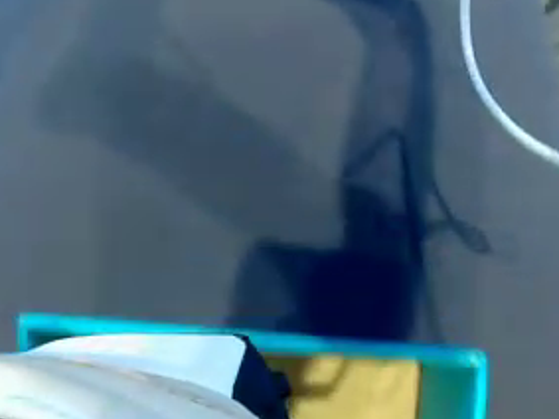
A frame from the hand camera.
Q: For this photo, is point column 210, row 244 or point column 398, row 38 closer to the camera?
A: Point column 210, row 244.
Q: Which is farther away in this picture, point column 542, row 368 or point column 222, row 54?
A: Point column 222, row 54.
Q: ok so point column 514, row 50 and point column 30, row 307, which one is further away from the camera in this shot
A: Point column 514, row 50.
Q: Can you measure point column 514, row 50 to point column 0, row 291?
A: 77.8 cm.
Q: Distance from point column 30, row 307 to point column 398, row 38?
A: 57.4 cm.
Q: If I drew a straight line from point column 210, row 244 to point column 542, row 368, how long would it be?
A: 41.3 cm.
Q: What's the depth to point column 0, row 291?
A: 43.2 cm.
